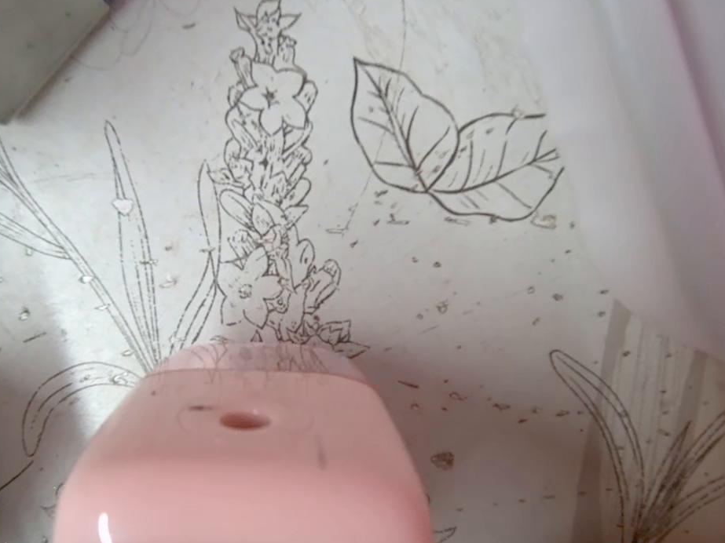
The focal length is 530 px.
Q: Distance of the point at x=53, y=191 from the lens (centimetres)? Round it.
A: 15 cm
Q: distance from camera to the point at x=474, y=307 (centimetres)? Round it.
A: 17 cm
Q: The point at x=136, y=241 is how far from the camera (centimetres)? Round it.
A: 15 cm
